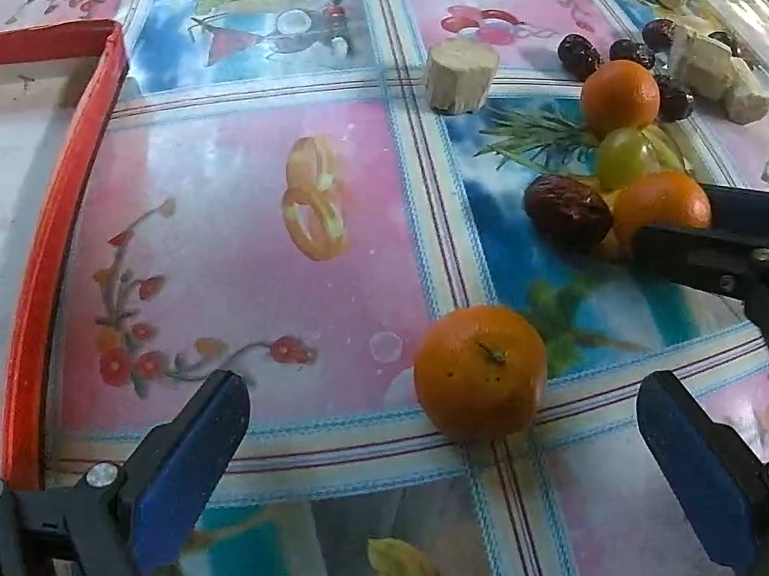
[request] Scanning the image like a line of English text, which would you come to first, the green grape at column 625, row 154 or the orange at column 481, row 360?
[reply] the orange
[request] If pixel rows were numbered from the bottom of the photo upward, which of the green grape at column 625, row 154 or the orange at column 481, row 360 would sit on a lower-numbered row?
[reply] the orange
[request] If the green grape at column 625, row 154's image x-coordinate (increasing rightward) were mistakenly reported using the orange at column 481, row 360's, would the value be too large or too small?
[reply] too small
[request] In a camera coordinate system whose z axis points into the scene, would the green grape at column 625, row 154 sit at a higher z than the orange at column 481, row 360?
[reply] yes
